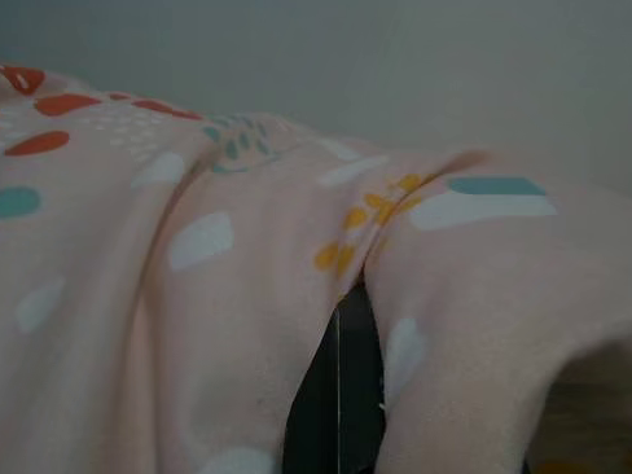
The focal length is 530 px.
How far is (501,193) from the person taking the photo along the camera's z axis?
10.7 centimetres

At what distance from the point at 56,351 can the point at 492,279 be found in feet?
0.228

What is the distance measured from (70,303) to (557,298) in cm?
8.0

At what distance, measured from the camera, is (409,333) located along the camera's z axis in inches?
2.92

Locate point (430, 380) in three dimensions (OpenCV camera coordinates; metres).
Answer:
(0.014, 0.018, 0.065)

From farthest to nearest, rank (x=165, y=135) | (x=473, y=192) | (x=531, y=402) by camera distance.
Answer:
(x=165, y=135) → (x=473, y=192) → (x=531, y=402)

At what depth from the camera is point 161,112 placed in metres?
0.175

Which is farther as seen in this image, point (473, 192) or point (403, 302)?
point (473, 192)

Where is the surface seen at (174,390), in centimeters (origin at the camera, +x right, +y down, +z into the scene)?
(-2.3, 2.5, 8.7)

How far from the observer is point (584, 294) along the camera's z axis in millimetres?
74

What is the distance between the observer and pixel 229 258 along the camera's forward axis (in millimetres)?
107

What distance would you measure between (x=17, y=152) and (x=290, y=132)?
8.4 cm

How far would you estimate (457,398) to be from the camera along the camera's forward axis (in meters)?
0.062

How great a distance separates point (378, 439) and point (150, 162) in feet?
0.300

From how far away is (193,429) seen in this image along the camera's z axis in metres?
0.083

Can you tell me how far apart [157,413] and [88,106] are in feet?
0.382

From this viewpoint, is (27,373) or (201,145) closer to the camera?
(27,373)

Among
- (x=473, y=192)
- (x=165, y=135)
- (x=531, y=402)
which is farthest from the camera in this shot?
(x=165, y=135)

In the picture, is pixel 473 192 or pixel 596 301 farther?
pixel 473 192

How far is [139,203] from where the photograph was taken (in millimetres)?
114

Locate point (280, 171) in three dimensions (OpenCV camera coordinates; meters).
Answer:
(-0.009, -0.017, 0.137)

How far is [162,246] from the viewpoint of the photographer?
0.110m

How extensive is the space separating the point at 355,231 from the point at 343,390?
45 mm
